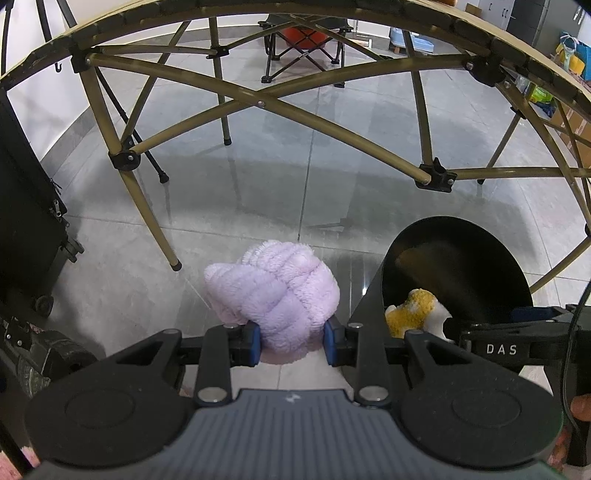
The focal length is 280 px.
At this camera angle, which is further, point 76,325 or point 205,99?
point 205,99

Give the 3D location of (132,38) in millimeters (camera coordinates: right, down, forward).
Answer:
(-1218, -1568, 1342)

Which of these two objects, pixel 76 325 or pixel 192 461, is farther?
pixel 76 325

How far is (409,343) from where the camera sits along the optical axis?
86 mm

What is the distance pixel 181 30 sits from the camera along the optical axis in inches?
13.76

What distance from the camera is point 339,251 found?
1.946 feet

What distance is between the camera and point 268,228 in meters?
0.620

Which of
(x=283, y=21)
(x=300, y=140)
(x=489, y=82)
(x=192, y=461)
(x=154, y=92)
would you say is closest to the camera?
(x=192, y=461)

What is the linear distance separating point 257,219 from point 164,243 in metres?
0.227

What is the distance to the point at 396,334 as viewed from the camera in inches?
16.62

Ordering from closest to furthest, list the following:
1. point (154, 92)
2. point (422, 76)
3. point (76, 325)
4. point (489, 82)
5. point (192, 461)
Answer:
1. point (192, 461)
2. point (489, 82)
3. point (76, 325)
4. point (154, 92)
5. point (422, 76)

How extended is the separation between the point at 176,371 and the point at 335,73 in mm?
244

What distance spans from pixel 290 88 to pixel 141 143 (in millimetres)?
199

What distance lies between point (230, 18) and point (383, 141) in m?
1.442

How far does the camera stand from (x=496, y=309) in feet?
1.007

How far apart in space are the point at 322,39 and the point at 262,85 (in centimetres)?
49.7

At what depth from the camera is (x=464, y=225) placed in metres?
0.302

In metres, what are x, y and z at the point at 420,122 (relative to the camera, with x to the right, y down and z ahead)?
(0.165, -0.163, 0.307)

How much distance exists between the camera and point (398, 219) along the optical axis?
64.6 centimetres

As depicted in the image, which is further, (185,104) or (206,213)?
(185,104)

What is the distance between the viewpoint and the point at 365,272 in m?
0.569

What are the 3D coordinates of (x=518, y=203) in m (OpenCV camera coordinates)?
(0.785, -0.153, 0.719)

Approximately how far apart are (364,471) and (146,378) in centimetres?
5.7
